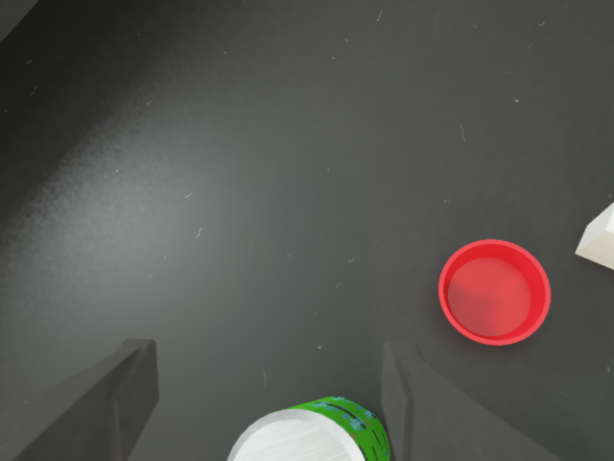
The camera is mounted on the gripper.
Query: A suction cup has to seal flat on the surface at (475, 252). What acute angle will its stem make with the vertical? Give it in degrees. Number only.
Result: 81
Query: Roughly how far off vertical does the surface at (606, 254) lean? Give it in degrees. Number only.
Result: 0
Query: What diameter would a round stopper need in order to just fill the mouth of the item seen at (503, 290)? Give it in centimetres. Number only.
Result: 5.9
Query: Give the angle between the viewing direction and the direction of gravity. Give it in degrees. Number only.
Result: 20
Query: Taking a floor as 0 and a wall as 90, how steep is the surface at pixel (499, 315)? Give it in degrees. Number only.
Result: 0
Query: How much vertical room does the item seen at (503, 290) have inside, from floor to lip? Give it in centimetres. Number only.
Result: 2.3
